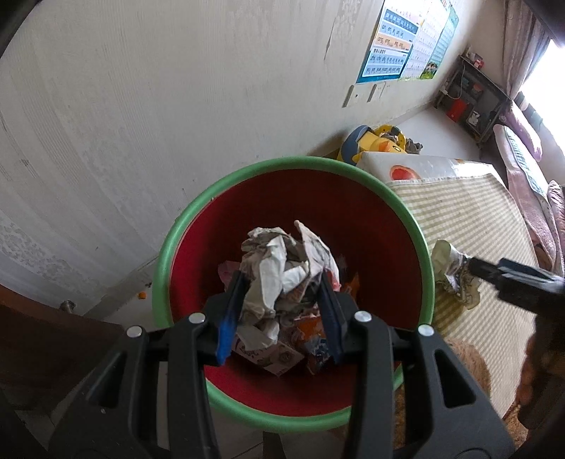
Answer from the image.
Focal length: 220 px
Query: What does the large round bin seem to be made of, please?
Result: It seems to be made of plastic.
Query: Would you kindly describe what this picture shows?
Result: A dark gripper holds a crumpled, shiny wad over a round red container with a green rim, while another gripper is visible at the right near a second wad on a light mat.
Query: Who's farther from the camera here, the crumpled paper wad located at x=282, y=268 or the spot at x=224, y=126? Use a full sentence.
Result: Depth comparison of the crumpled paper wad located at x=282, y=268 and the spot at x=224, y=126: the farther is the spot at x=224, y=126.
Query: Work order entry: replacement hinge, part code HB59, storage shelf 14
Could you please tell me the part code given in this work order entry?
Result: HB59
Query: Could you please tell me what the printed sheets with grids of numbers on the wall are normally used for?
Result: Keeping track of dates
